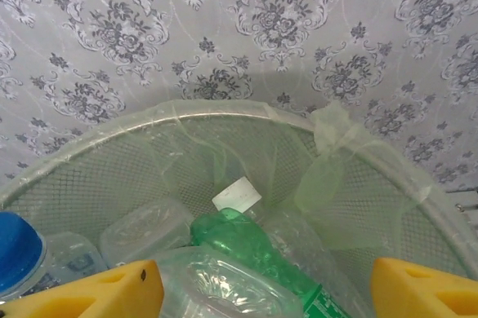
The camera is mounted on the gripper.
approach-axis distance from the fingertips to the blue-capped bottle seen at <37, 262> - 0.038 m.
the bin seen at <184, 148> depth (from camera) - 0.198 m.
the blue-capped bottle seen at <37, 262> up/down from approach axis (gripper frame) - Down 0.032 m.
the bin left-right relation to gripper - Left.
